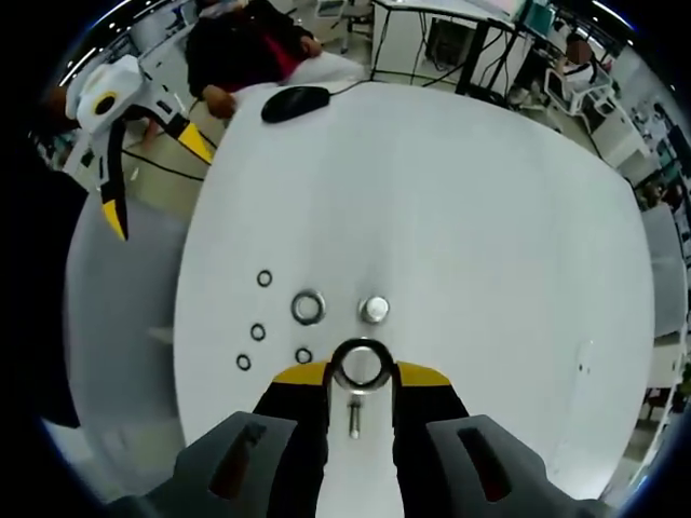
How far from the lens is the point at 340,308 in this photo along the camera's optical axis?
0.227 meters

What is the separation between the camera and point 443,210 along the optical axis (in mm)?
250

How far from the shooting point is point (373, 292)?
0.230m

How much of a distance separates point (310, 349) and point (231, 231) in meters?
0.168

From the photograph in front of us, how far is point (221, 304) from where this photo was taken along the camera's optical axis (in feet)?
0.756

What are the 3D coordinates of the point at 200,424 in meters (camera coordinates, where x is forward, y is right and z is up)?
(0.193, -0.200, -0.210)

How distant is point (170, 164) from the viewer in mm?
1120

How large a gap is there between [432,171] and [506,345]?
0.234 meters

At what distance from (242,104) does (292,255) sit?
327 millimetres

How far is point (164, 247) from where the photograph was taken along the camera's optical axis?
0.778 feet

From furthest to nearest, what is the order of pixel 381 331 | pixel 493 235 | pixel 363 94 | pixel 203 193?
pixel 363 94, pixel 203 193, pixel 493 235, pixel 381 331

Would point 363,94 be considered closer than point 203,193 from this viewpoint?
No

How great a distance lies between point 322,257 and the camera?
0.240 metres

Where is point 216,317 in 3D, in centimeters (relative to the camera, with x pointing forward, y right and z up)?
(22.7, -15.8, -6.2)

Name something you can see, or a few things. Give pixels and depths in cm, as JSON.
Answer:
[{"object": "big washer", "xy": [361, 365], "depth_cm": 21.3}]

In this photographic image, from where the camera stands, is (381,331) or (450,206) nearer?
(381,331)

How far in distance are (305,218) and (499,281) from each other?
237 mm

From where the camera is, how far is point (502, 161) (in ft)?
0.884
